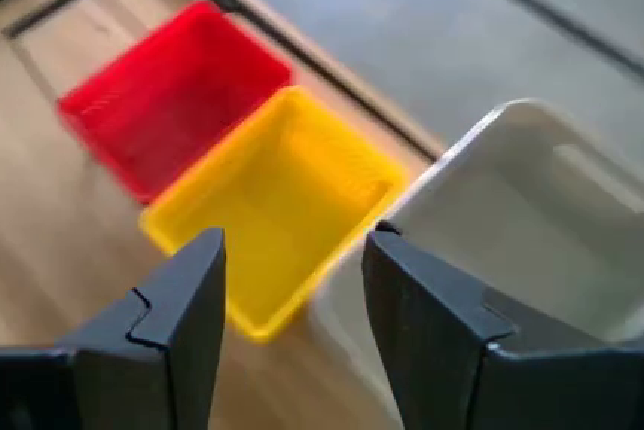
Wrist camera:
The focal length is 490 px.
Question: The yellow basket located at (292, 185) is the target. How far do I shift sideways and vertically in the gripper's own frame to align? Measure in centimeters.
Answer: Right by 2.6 cm, then down by 11.9 cm.

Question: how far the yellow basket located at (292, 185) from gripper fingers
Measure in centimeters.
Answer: 33.8 cm.

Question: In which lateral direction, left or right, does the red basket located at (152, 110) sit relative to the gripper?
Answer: Left.

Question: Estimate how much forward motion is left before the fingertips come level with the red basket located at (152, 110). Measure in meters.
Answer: 0.348 m.

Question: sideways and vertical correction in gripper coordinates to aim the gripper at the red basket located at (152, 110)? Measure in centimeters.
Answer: Left by 10.5 cm, then down by 5.7 cm.

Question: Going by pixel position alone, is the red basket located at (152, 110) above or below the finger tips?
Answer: Above.

